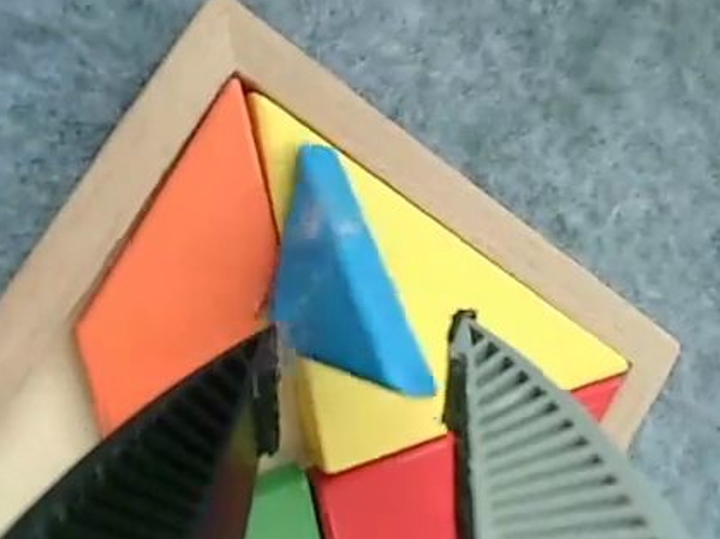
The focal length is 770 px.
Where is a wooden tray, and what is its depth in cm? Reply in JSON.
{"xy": [14, 314], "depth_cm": 11.9}
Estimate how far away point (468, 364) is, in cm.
11.2
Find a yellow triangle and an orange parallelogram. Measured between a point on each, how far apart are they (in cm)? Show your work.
Yellow triangle: pixel (497, 314), depth ≈ 14.6 cm
Orange parallelogram: pixel (176, 265), depth ≈ 12.8 cm
Gap across the image ≈ 5.8 cm
Depth gap = 14.6 - 12.8 = 1.8 cm
Straight-line distance = √(gap across the image² + depth gap²) = √(5.8² + 1.8²) = 6.1 cm
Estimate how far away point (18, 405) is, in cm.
12.1
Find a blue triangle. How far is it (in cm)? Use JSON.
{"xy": [337, 277], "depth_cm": 11.6}
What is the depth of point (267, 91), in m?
0.130
